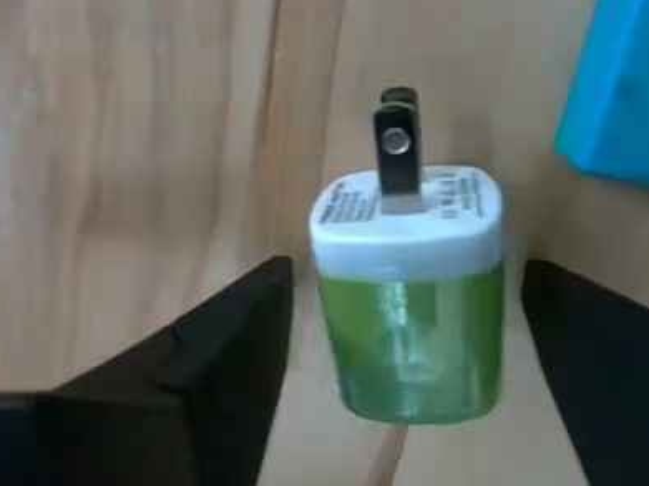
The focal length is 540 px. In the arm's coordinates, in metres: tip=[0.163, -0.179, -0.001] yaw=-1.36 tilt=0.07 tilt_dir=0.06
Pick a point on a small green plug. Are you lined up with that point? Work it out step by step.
Small green plug: pixel (409, 296)
Where the gripper would land: (408, 285)
Gap right in the picture ≈ -0.003 m
Gap up in the picture ≈ 0.014 m (as if seen from straight overhead; perspective puts the point's pixel below the landing spot)
Picture right, in the arm's axes = (cos(yaw), sin(yaw)) = (cos(-1.36), sin(-1.36)) = (0.209, -0.978)
Picture up, in the arm's axes = (-sin(yaw), cos(yaw)) = (0.978, 0.209)
Move = gap right × picture right + gap up × picture up = -0.003 × (0.209, -0.978) + 0.014 × (0.978, 0.209) = (0.013, 0.006) m
New position = tip + move = (0.163, -0.179) + (0.013, 0.006) = (0.176, -0.173) m
Length of the move = √(0.013² + 0.006²) = 0.014 m
Lined up (within 0.02 m)? 0.014 < 0.02, so yes
